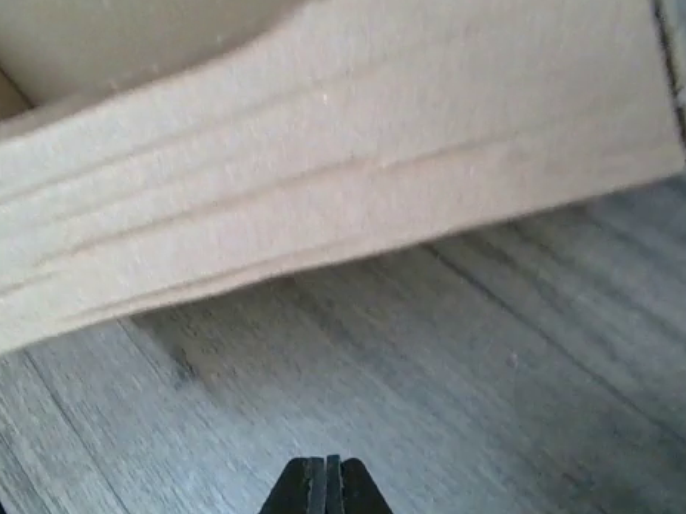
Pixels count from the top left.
If I'm looking through this camera, how far away is the spot at pixel column 296, row 504? Roughly is fine. -> Roughly 7 cm.
How much greater is the camera distance to the spot at pixel column 416, row 455 than to the spot at pixel column 101, row 167? Roughly is fine. -> Roughly 5 cm.
How far back from the lens is the spot at pixel column 284, row 426? Roughly is fine. -> Roughly 19 cm.
If I'm looking through this camera, how far away is the spot at pixel column 153, row 291? Roughly is fine. -> Roughly 12 cm.
how far apart the spot at pixel column 153, row 291 and the spot at pixel column 101, row 167
Roughly is fine. -> Roughly 3 cm.
